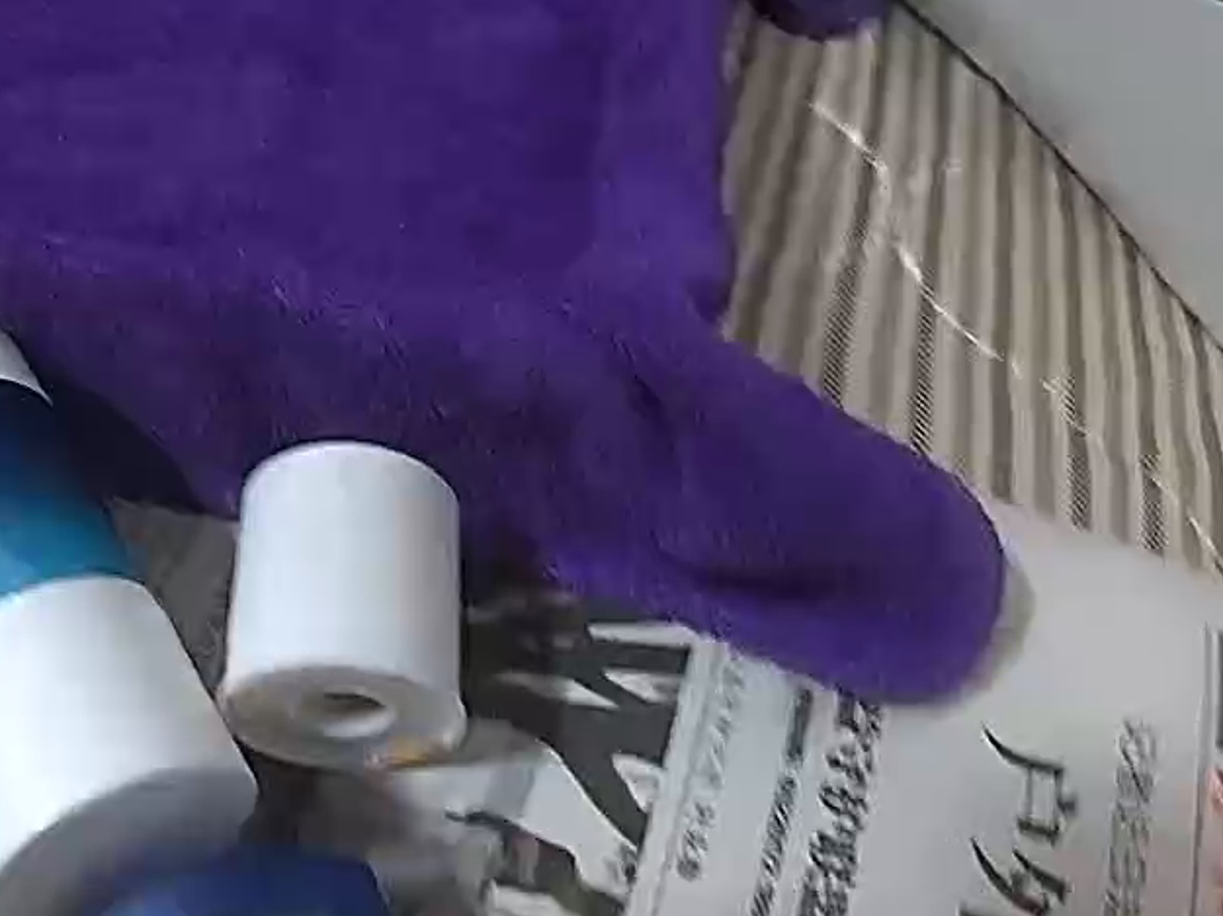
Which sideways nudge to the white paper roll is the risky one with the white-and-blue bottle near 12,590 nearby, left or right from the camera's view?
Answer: left
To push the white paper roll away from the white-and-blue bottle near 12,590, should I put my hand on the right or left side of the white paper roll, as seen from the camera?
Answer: left
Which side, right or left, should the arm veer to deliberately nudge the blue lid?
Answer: left
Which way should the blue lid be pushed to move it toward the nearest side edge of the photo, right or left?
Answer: left
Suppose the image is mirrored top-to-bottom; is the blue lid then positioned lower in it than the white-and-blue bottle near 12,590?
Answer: no
